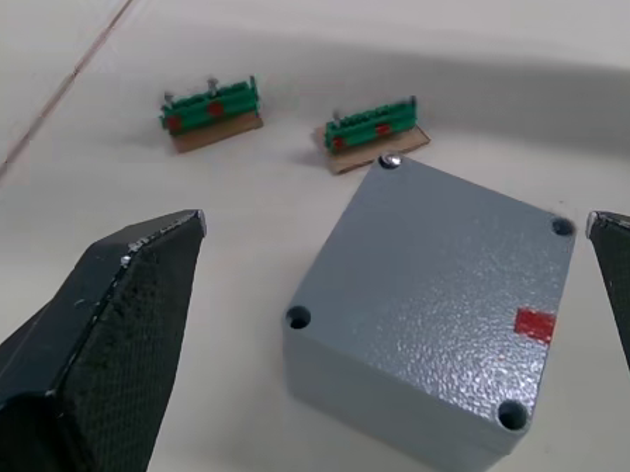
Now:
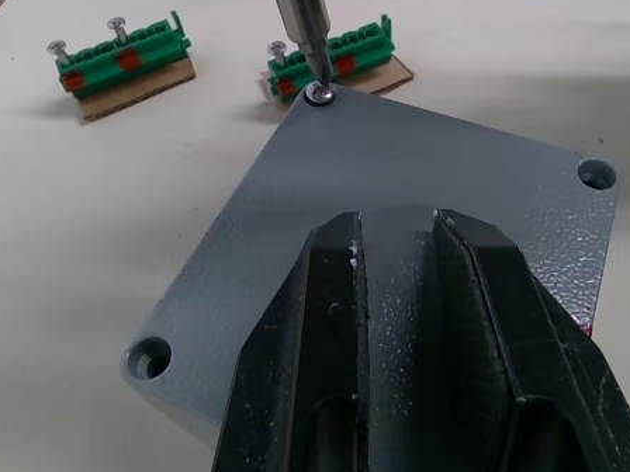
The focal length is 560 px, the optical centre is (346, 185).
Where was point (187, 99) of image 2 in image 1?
[256, 142]
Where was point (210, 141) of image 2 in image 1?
[275, 177]
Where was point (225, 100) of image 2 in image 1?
[286, 146]
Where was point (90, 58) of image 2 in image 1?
[187, 106]
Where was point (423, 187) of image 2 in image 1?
[457, 227]
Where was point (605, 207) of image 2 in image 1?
[566, 248]
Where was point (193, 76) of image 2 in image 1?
[261, 125]
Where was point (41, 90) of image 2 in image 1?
[139, 124]
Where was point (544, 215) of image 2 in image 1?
[530, 250]
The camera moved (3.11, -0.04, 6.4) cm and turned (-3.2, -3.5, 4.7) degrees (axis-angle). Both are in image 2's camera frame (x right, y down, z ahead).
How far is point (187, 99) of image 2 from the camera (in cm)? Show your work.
Same point in image 1: (256, 142)
Lens distortion: small
With the camera's turn undone = (256, 142) rotated by (3.2, 3.5, -4.7) degrees = (286, 117)
Shift in x = 286 - 187 = 99 px
Pixels from centre = 286 - 346 = -60 px
Depth = (focal length * move right - pixels from centre * move ahead) / shift = (560 * 3.11 - (-60) * 6.4) / 99 = (1741.6 - (-384)) / 99 = 2125.6 / 99 = 21.5 cm
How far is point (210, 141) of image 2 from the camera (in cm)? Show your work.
Same point in image 1: (275, 177)
Lens distortion: small
With the camera's turn undone = (275, 177) rotated by (3.2, 3.5, -4.7) degrees = (308, 150)
Shift in x = 308 - 210 = 98 px
Pixels from centre = 308 - 346 = -38 px
Depth = (focal length * move right - pixels from centre * move ahead) / shift = (560 * 3.11 - (-38) * 6.4) / 98 = (1741.6 - (-243.2)) / 98 = 1984.8 / 98 = 20.3 cm
